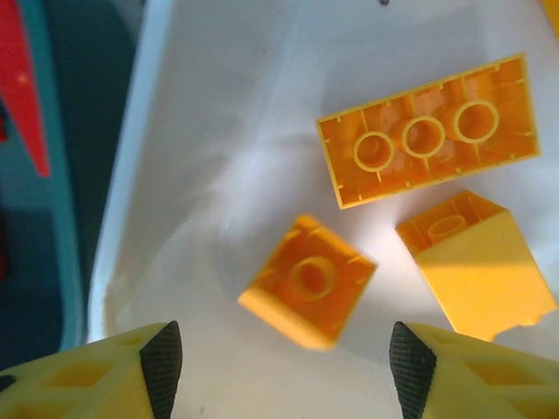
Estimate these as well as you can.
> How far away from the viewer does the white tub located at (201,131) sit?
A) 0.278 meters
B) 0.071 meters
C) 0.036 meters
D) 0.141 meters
D
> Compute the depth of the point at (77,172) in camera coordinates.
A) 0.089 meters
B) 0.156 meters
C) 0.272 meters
A
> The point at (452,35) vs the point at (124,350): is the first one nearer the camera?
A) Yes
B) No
B
